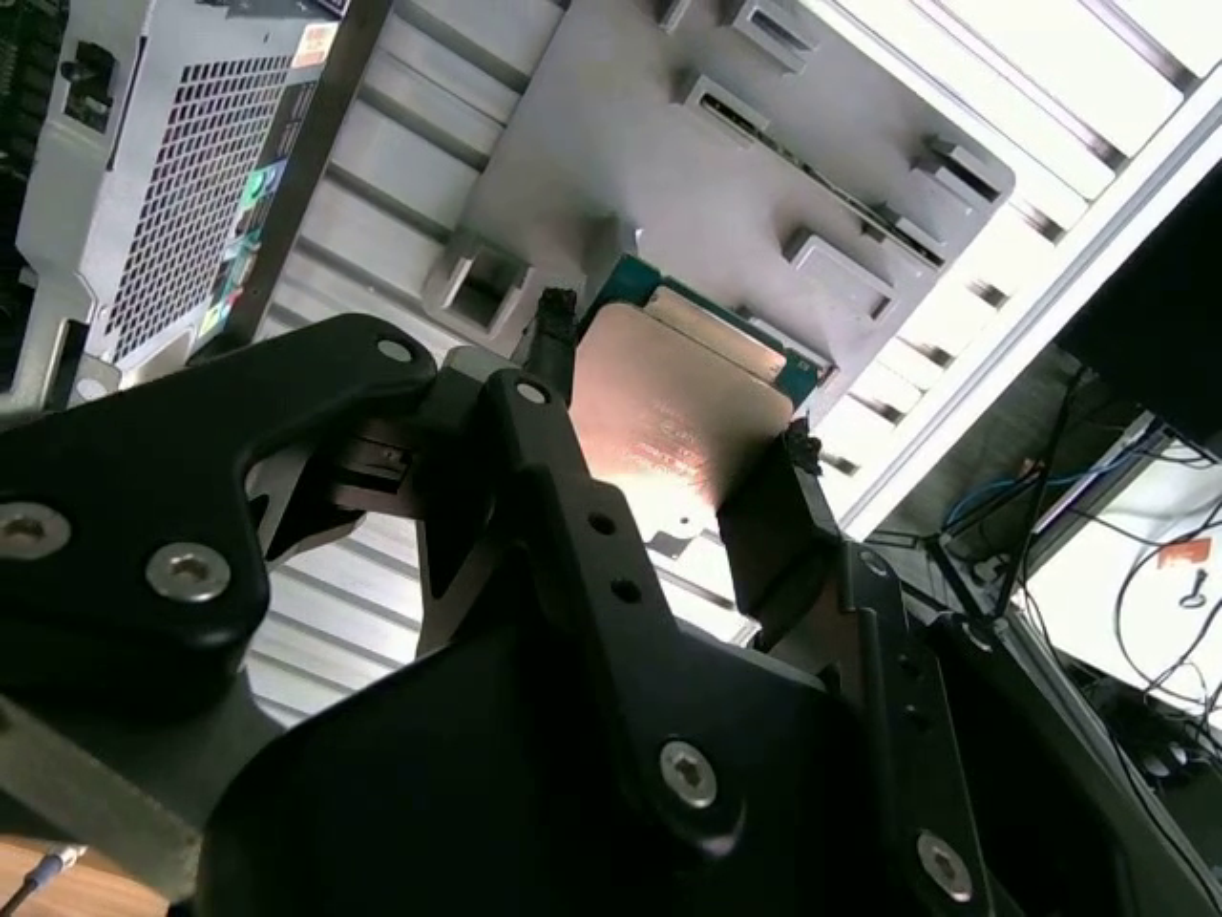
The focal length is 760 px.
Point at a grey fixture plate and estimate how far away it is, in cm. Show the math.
Location: (613, 138)
Endpoints: (537, 71), (934, 280)
Apparent size = sqrt((934 - 537)^2 + (280 - 71)^2) = 449 px
Actual size ≈ 21.4 cm
Depth = focal length * actual size / apparent size = 760 * 21.4 / 449 = 36.2 cm
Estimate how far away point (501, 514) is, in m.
0.09
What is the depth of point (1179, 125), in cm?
34.8
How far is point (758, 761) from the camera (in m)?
0.07
